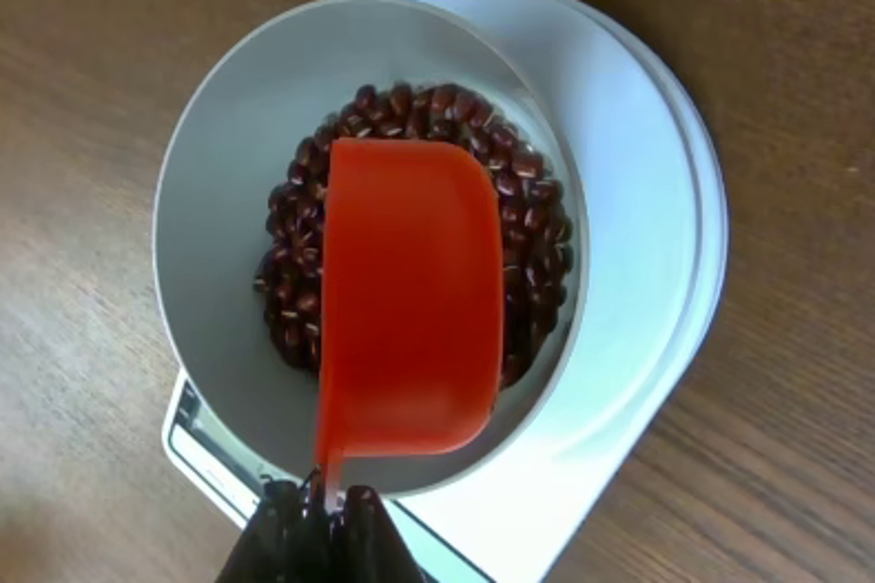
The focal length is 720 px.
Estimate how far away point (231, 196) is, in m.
0.217
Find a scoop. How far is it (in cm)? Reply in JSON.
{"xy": [410, 366], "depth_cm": 12.6}
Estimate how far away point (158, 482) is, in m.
0.331
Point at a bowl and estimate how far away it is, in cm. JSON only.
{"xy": [366, 38], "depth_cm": 18.4}
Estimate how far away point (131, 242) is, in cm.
33.3
